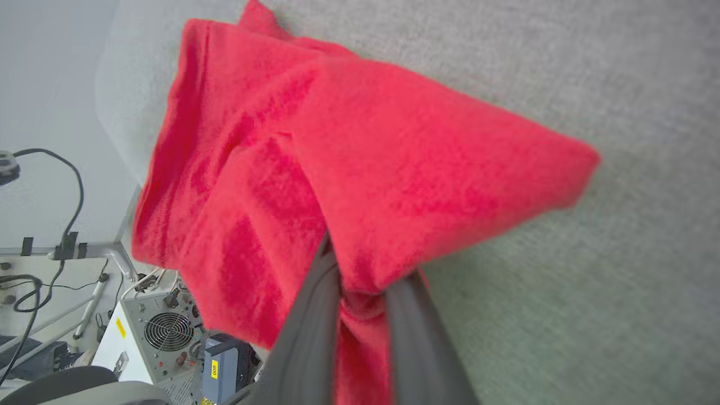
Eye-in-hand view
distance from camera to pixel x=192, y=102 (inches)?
The distance from the camera to pixel x=192, y=102 is 6.9 inches.
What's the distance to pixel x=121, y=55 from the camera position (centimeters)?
The distance from the camera to pixel x=121, y=55 is 34.1 centimeters.
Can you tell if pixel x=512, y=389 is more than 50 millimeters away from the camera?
yes
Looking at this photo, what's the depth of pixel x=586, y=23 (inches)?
From the lens, pixel x=586, y=23 is about 4.1 inches away.
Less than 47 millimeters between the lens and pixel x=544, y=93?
no
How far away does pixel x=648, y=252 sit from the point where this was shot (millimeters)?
The camera sees pixel x=648, y=252 at a depth of 89 millimeters.
